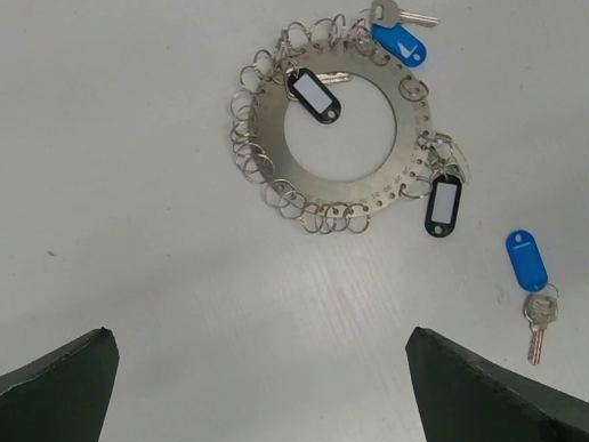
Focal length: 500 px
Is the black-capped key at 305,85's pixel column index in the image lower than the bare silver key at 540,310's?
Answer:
yes
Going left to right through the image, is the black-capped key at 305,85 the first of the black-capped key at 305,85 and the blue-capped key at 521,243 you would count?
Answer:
yes
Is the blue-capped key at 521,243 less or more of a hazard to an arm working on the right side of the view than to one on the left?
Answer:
more
